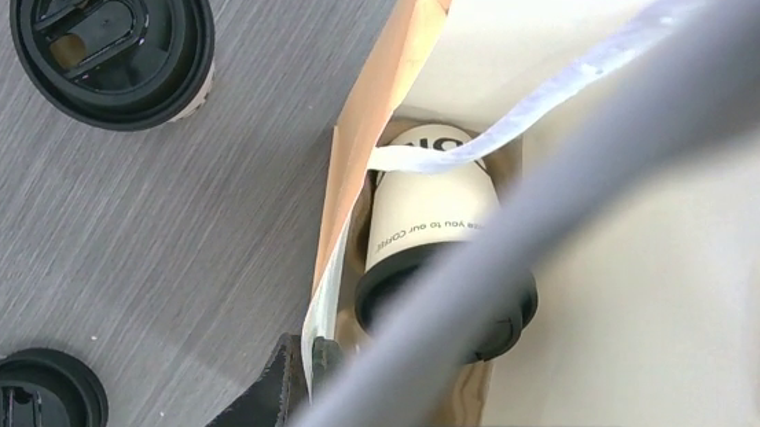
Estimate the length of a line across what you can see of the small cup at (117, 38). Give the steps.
True span ≈ 8.7 cm
Edges: (13, 38), (213, 38)
Span in pixels = 213 − 13 = 200 px
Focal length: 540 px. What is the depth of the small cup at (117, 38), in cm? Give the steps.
Depth = focal length × true span ÷ span in pixels = 540 × 8.7 ÷ 200 = 23.5 cm
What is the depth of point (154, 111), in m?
0.25
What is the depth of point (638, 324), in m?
0.21
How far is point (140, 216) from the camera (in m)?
0.36
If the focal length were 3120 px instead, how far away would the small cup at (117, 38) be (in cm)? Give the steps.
Depth = focal length × true span ÷ span in pixels = 3120 × 8.7 ÷ 200 = 135.7 cm
